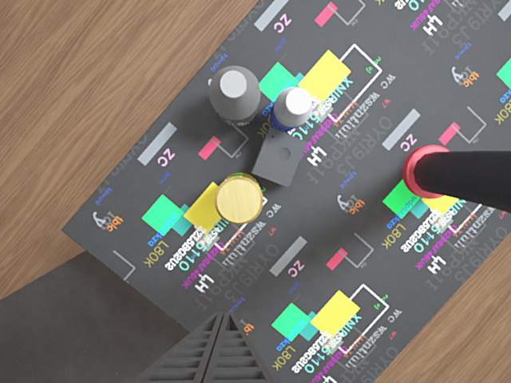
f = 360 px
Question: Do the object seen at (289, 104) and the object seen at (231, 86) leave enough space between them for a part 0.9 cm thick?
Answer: yes

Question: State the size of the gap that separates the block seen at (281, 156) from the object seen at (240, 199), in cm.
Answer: 0.6

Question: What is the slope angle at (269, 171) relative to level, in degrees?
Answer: 0

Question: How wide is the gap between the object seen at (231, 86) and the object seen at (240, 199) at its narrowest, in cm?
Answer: 7.6

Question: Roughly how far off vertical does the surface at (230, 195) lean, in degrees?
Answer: 90

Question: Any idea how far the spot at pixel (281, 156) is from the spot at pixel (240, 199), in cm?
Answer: 11.1

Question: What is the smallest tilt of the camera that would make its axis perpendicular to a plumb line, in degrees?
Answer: 84

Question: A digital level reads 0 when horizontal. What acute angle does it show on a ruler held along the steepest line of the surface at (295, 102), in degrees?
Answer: 0

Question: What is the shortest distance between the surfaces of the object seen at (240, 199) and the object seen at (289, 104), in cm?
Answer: 8.7

